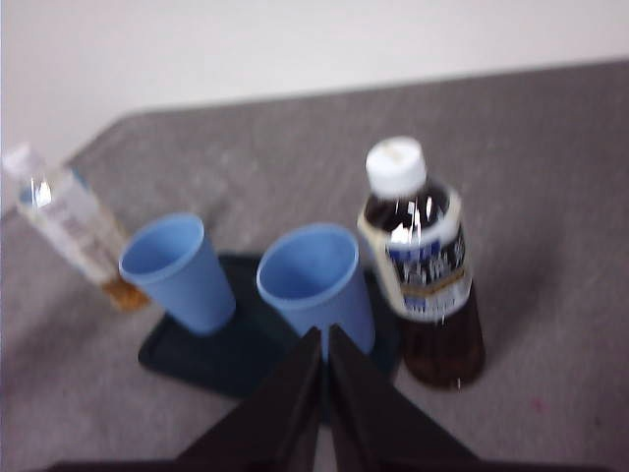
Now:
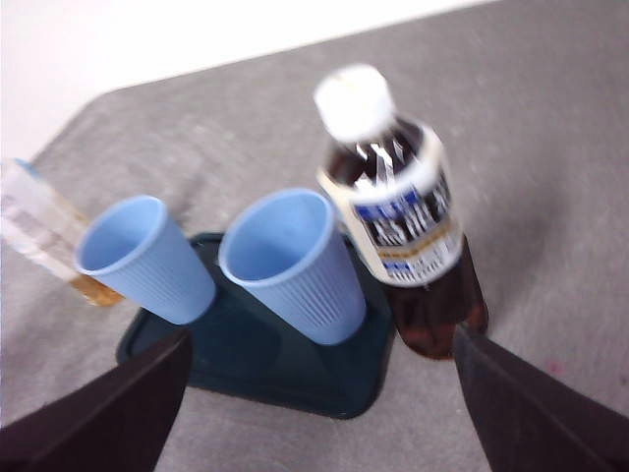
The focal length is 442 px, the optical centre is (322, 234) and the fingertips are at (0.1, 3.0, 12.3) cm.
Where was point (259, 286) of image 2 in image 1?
[290, 308]
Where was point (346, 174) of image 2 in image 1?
[383, 222]
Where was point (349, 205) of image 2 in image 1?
[384, 247]
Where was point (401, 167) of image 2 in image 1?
[430, 222]
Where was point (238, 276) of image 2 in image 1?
[271, 297]
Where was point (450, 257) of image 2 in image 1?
[460, 299]
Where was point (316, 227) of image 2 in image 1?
[342, 261]
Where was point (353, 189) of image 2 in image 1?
[390, 235]
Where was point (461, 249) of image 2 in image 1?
[469, 293]
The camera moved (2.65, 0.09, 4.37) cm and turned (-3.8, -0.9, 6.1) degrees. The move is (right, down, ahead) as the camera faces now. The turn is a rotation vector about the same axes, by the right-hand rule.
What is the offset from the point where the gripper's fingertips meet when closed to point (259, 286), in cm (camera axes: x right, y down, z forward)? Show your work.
Same point in image 1: (290, 308)
Lens distortion: small
With the camera's turn undone = (290, 308) rotated by (3.8, 0.9, -6.1) degrees = (304, 281)
Disparity in x = 304 - 259 = 45 px
Pixels from centre = 304 - 322 = -18 px
Depth = (focal length * move right - pixels from centre * move ahead) / disparity = (442 * 2.65 - (-18) * 4.37) / 45 = (1171.3 - (-78.66)) / 45 = 1249.96 / 45 = 27.8 cm
Right of the camera = (x - centre x) * depth / focal length = (259 - 322) * 27.8 / 442 = -4.0 cm
Down from the camera = (y - centre y) * depth / focal length = (286 - 234) * 27.8 / 442 = 3.3 cm
From the fingertips = (right, down, depth) - fingertips = (-4.0, 3.3, 27.8) - (0.1, 3.0, 12.3) = (-4.1, 0.3, 15.5) cm
Between the fingers? no
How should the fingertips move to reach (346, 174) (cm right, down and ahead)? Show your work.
Same point in image 1: (383, 222)
Lens distortion: small
With the camera's turn undone = (383, 222) rotated by (3.8, 0.9, -6.1) degrees = (387, 186)
Disparity in x = 387 - 346 = 41 px
Pixels from centre = 387 - 322 = 65 px
Depth = (focal length * move right - pixels from centre * move ahead) / disparity = (442 * 2.65 - 65 * 4.37) / 41 = (1171.3 - 284.05) / 41 = 887.25 / 41 = 21.6 cm
Right of the camera = (x - centre x) * depth / focal length = (346 - 322) * 21.6 / 442 = 1.2 cm
Down from the camera = (y - centre y) * depth / focal length = (174 - 234) * 21.6 / 442 = -2.9 cm
From the fingertips = (right, down, depth) - fingertips = (1.2, -2.9, 21.6) - (0.1, 3.0, 12.3) = (1.1, -5.9, 9.3) cm
Between the fingers? no
